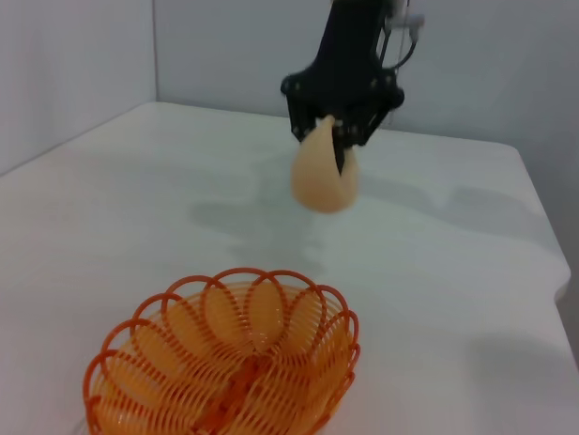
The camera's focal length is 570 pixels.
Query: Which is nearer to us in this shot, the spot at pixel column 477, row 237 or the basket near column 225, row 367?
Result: the basket near column 225, row 367
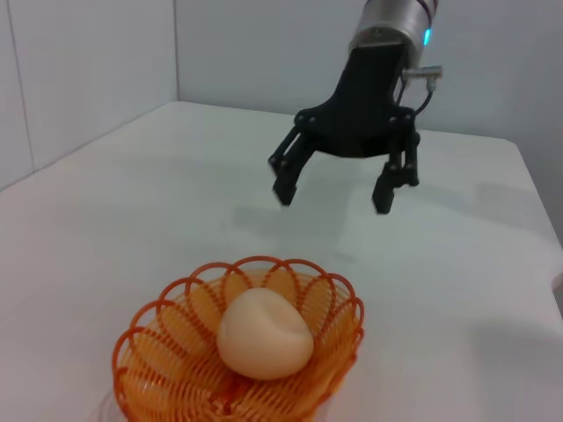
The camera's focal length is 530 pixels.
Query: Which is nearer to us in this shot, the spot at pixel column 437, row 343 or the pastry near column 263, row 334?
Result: the pastry near column 263, row 334
